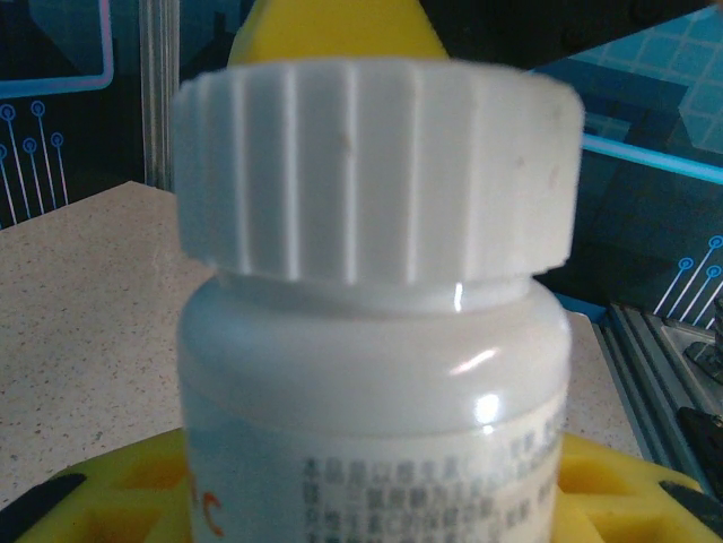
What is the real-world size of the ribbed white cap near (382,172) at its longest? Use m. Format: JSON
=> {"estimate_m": 0.052}
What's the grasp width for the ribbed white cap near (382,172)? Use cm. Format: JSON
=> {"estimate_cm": 2.3}
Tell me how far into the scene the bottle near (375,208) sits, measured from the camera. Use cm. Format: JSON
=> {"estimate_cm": 4.6}
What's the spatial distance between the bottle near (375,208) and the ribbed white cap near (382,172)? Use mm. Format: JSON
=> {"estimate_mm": 4}
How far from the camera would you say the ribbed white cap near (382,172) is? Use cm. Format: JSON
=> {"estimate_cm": 4.5}
